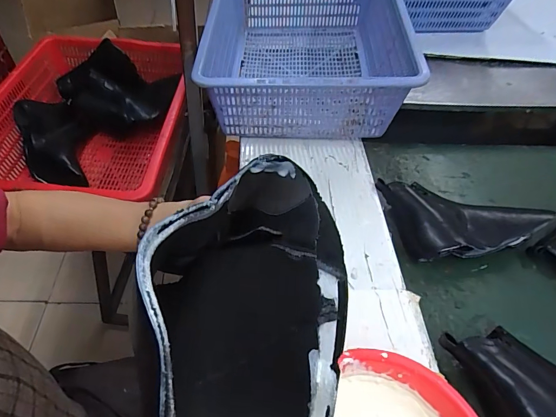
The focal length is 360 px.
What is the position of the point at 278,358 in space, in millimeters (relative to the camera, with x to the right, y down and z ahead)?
(-1, 78, 188)

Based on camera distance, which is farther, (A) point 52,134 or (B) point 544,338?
(A) point 52,134

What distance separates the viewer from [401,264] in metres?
0.588

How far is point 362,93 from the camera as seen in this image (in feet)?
1.921

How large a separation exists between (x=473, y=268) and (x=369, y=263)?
18.6 centimetres

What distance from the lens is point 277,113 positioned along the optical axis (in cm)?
63.6

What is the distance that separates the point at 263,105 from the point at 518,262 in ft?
1.594

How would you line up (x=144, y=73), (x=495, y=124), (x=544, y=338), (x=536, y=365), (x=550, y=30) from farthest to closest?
1. (x=495, y=124)
2. (x=550, y=30)
3. (x=144, y=73)
4. (x=544, y=338)
5. (x=536, y=365)

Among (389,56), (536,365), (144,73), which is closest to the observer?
(536,365)

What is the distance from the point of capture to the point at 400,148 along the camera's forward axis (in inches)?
30.75

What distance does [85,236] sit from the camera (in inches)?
14.98

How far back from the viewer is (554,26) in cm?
100.1

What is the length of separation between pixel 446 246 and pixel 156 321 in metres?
0.509

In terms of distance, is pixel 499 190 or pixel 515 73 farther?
pixel 515 73

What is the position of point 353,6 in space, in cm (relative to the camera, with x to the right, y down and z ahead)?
(18.0, -49.0, 89.6)

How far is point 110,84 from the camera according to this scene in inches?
30.59

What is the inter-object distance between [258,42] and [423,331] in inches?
30.09

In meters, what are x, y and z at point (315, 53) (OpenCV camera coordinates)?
(0.090, -0.387, 0.909)

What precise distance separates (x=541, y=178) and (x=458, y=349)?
472 millimetres

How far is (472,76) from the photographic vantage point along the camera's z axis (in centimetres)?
92.9

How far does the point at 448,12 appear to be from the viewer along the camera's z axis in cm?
92.4

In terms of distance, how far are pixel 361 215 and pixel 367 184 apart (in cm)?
6.4

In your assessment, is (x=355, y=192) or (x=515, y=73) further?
(x=515, y=73)
